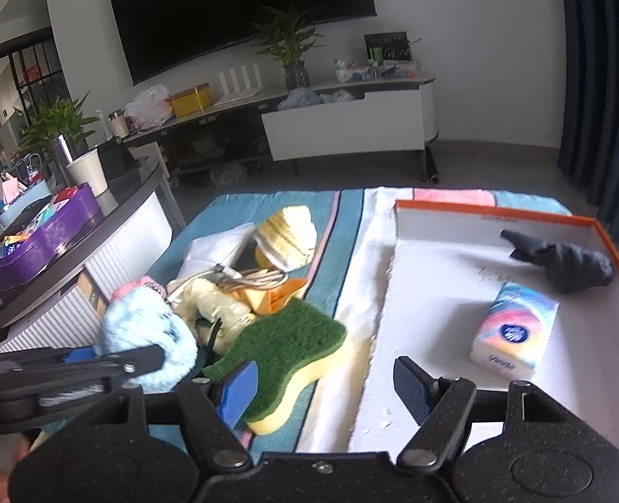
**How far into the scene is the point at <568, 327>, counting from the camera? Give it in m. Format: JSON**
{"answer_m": 0.195}

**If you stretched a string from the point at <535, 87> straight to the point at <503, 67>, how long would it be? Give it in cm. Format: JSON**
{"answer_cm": 18.9}

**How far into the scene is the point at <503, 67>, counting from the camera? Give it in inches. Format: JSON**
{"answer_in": 44.2}

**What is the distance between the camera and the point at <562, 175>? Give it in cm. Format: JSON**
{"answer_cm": 112.3}

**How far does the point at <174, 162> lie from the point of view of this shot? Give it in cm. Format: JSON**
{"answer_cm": 153.1}

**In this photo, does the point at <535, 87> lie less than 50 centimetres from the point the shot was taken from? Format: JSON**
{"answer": false}

